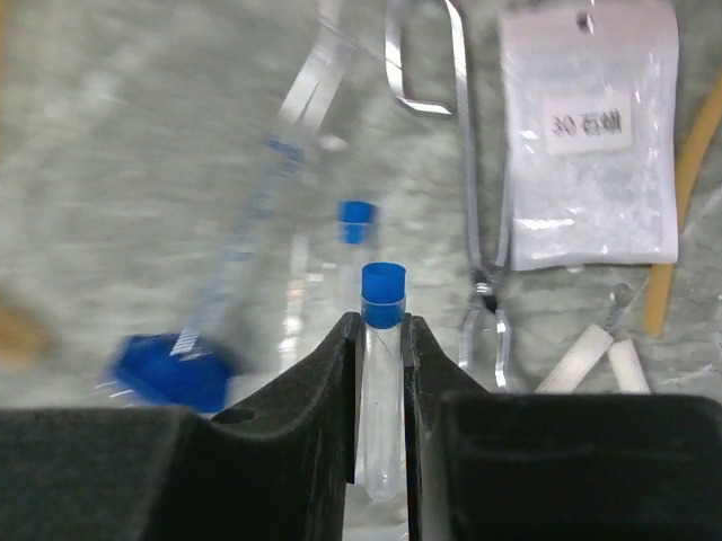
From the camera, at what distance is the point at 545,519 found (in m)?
0.029

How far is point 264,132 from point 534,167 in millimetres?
118

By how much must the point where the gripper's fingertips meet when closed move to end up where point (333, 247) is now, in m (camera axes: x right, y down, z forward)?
(-0.020, -0.028, 0.072)

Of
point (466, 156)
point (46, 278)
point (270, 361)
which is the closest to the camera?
point (466, 156)

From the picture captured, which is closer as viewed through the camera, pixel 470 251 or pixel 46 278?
pixel 470 251

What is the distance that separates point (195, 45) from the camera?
8.86 inches

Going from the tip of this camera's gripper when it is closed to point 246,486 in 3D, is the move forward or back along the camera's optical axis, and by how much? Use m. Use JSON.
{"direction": "back", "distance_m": 0.100}

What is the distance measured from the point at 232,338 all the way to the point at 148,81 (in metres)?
0.127

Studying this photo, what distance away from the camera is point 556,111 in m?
0.171

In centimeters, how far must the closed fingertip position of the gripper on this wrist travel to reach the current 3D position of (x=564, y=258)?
8.1

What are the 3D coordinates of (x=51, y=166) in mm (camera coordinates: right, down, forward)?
(-157, -53, 262)

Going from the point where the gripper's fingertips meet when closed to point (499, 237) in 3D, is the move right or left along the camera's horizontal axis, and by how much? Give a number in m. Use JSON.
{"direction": "right", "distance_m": 0.048}

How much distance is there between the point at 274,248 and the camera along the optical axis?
0.230 meters

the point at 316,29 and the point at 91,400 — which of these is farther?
the point at 91,400

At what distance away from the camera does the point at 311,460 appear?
0.207ft

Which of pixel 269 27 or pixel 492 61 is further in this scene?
pixel 269 27

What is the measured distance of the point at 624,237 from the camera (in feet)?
0.566

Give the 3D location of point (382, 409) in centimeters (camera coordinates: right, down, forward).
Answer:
(0.6, 3.9, 13.8)

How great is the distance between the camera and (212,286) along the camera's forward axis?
0.245 meters

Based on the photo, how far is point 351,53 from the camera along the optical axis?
20.3cm

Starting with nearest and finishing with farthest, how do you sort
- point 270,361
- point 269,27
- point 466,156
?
point 466,156, point 269,27, point 270,361

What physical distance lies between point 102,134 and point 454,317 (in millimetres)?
192

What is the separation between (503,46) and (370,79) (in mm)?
55

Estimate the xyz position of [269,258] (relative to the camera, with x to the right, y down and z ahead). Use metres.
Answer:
(-0.042, -0.005, 0.232)

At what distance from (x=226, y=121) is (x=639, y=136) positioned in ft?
0.565

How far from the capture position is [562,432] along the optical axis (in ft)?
0.104

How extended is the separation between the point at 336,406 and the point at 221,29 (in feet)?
0.639
